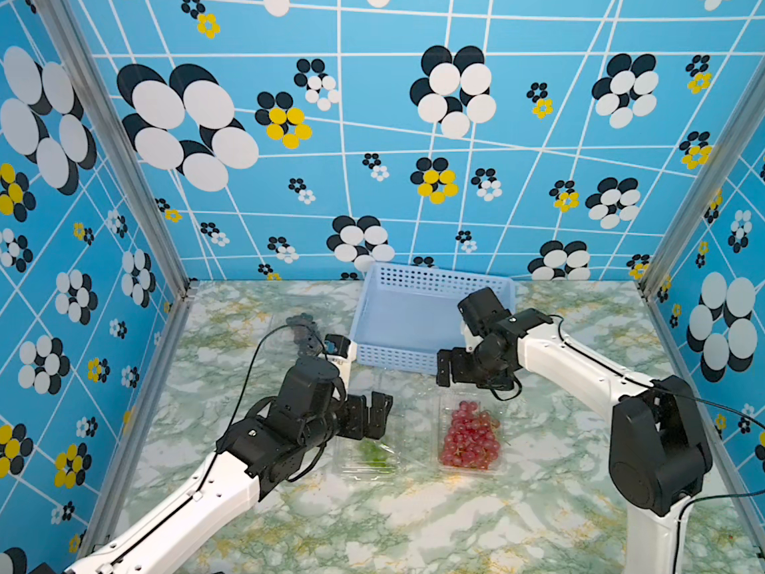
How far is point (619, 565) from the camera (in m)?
0.82
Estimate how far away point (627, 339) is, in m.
1.12
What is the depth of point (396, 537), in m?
0.85
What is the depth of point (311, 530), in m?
0.86
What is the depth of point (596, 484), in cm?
90.2
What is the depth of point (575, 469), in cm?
92.6
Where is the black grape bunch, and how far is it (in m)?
(303, 331), 1.094 m
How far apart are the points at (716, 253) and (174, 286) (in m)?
1.24
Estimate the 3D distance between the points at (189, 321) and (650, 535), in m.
1.01
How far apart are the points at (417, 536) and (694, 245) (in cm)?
87.4
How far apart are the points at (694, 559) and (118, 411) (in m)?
1.13
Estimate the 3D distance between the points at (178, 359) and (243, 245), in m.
0.31
